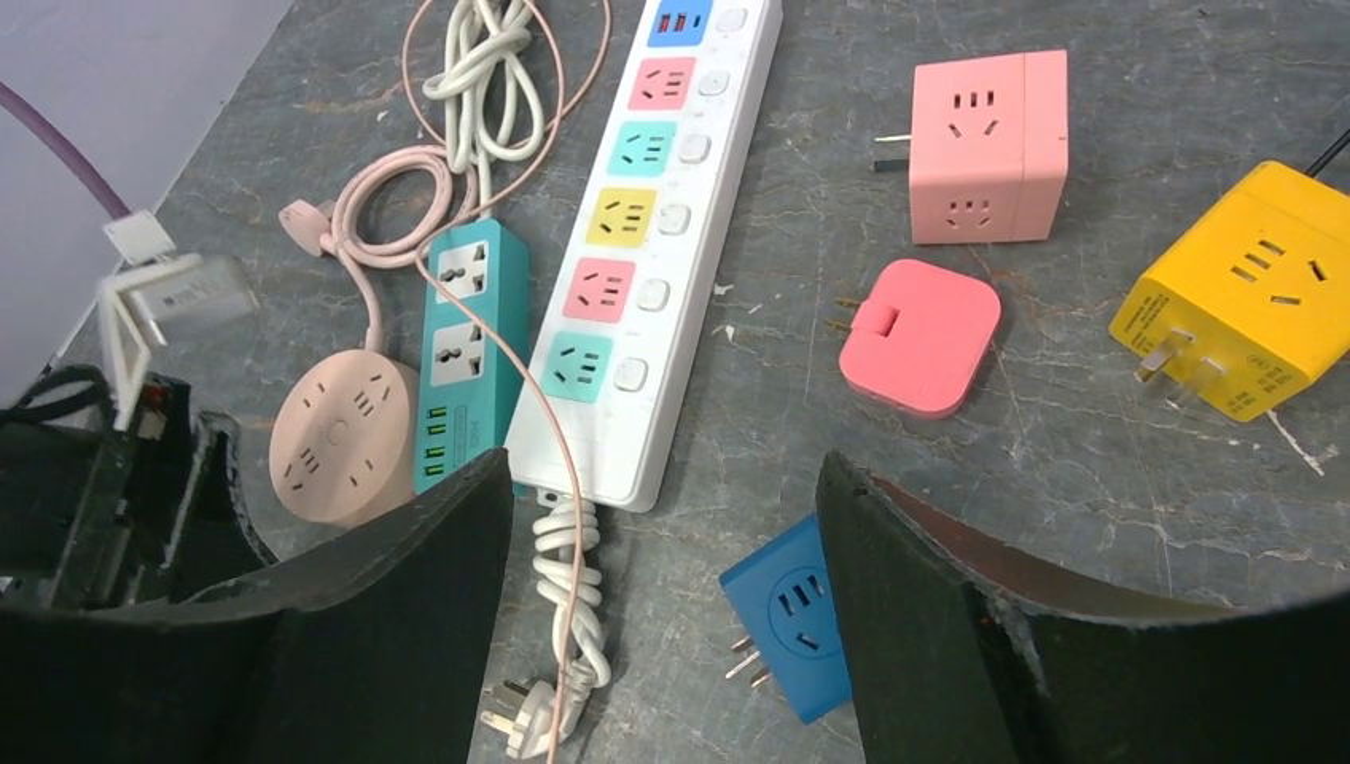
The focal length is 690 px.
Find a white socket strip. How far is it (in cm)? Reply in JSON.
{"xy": [612, 362], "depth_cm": 33.6}
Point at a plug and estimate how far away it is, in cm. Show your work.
Location: (776, 584)
Opposite edges: (761, 547), (795, 711)
Size in pixels = sqrt((795 - 761)**2 + (711 - 547)**2) = 167 px
Actual size ~ 5.6 cm
Depth = focal length * actual size / size in pixels = 690 * 5.6 / 167 = 23.1 cm
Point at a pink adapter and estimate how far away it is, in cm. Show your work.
Location: (920, 333)
Opposite edges: (892, 404), (945, 271)
Size in pixels = sqrt((945 - 892)**2 + (404 - 271)**2) = 143 px
Actual size ~ 6.5 cm
Depth = focal length * actual size / size in pixels = 690 * 6.5 / 143 = 31.4 cm
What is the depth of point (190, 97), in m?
0.605
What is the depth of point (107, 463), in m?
0.241
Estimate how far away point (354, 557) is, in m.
0.088
